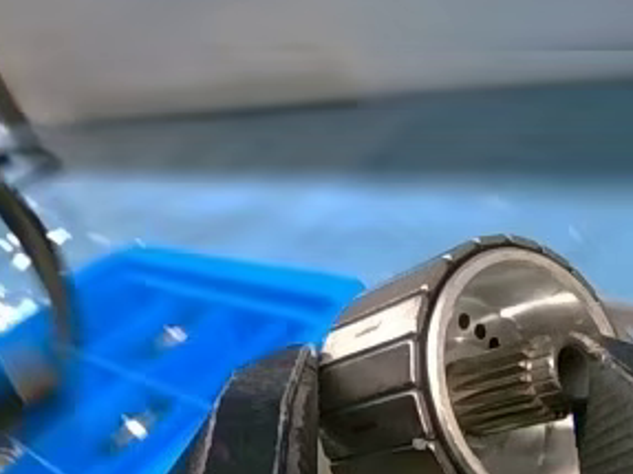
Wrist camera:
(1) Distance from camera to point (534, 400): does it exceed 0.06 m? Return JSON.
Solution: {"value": true}
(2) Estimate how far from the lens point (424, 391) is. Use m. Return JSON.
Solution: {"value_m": 0.095}
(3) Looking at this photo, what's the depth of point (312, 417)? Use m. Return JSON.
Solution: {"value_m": 0.088}
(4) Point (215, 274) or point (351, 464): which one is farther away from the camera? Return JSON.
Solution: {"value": "point (215, 274)"}
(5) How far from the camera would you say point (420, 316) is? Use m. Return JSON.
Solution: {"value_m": 0.098}
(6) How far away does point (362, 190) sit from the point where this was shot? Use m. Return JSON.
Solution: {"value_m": 0.587}
